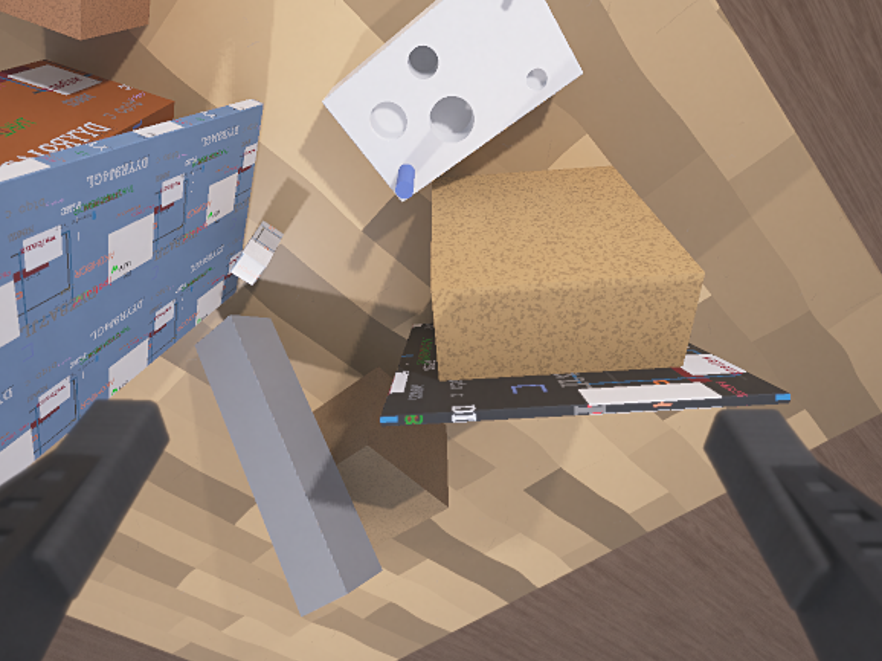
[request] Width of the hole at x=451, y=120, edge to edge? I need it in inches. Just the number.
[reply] 1.0
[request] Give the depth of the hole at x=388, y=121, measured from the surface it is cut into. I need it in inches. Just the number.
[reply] 0.2
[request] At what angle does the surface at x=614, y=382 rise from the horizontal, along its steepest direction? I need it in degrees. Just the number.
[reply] 67
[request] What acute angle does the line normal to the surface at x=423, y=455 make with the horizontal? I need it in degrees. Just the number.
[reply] 0
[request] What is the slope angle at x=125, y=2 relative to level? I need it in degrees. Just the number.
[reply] 90
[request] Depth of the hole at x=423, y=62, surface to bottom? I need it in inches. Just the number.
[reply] 0.8
